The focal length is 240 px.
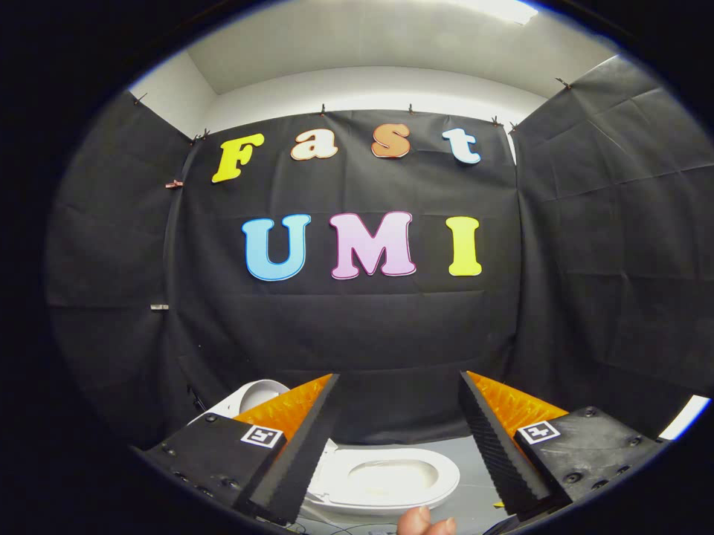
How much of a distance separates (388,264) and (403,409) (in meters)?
0.781

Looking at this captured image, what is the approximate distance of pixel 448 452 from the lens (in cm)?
79.9

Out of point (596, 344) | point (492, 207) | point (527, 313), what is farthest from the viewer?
point (492, 207)

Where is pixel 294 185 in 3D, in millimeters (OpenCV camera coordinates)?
(-307, -441, 1073)

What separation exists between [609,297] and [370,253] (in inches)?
38.94

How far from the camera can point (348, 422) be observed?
938 millimetres

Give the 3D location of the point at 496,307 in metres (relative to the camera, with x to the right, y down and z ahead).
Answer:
(0.643, 0.216, 0.987)

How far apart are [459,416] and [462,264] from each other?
901mm

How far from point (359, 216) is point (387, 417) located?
1076mm

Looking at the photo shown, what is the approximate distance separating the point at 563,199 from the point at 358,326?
1.105 m

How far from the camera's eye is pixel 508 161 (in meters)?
1.035

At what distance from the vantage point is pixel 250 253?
1.032m

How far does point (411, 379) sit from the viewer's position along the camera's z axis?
0.949 m

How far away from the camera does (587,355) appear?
1.839 ft

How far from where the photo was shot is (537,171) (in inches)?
34.29

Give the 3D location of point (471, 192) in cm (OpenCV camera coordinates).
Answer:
(54.0, -43.4, 104.5)

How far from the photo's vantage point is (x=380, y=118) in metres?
1.092

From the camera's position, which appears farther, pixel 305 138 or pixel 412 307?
pixel 305 138

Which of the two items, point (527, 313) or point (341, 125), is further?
point (341, 125)

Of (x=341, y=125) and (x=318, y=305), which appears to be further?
(x=341, y=125)

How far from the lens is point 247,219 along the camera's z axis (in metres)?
1.056

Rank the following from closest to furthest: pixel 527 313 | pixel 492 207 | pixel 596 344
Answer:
1. pixel 596 344
2. pixel 527 313
3. pixel 492 207

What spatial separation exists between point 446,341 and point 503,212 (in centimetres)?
78.0
